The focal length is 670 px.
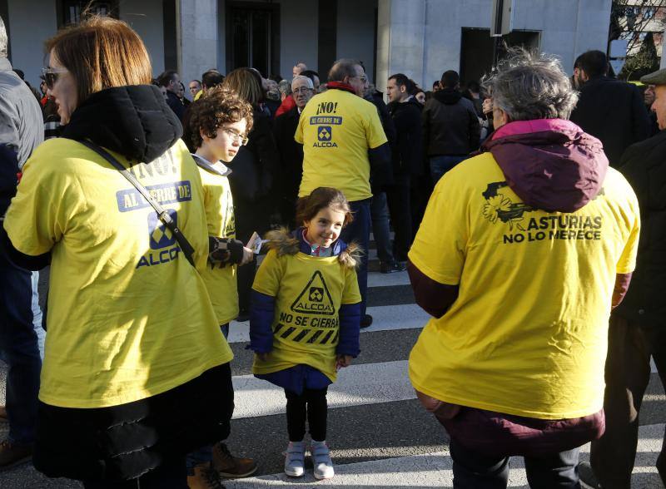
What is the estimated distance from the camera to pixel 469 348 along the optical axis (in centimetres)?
214

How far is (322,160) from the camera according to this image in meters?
5.14

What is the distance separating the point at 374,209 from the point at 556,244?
509cm

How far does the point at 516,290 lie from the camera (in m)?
2.06

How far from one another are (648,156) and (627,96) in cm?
338

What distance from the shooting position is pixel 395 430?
3.83 meters

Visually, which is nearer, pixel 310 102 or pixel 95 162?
pixel 95 162

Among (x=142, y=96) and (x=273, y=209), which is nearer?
(x=142, y=96)

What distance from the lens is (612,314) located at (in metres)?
2.98

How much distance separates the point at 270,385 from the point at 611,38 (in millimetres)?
25175

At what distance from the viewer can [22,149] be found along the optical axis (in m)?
3.26

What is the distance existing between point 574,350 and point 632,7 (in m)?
28.0

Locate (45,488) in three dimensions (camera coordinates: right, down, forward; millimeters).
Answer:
(-1339, 1137, 3119)

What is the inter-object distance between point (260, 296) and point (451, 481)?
1325 millimetres

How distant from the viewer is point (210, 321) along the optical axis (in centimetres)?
226

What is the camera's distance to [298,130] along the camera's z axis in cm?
544

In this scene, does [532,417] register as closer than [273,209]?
Yes

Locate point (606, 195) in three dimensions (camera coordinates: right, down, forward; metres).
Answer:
(0.85, -0.15, 2.08)

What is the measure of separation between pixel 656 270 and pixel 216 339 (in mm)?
1837

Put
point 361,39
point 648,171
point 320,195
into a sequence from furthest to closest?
point 361,39
point 320,195
point 648,171

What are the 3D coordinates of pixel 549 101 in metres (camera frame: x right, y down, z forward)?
(0.67, -0.45, 2.08)

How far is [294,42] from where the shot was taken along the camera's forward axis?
18.6m

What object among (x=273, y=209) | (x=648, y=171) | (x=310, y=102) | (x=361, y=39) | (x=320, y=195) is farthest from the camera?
(x=361, y=39)
